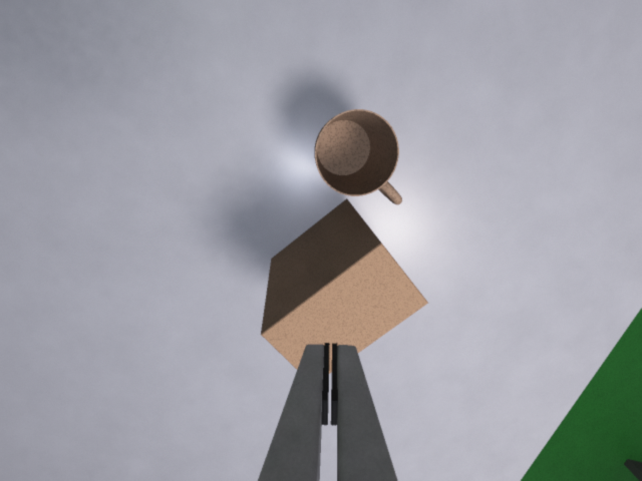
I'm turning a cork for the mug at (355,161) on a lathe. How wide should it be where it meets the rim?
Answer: approximately 0.07 meters
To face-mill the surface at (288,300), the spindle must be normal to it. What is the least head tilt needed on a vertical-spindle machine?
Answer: approximately 90°
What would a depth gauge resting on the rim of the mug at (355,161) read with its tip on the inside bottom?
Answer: approximately 0.09 meters
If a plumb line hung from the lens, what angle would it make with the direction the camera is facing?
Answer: approximately 19°
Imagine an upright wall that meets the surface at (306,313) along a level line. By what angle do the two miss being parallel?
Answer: approximately 90°
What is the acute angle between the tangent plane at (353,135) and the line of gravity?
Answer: approximately 90°
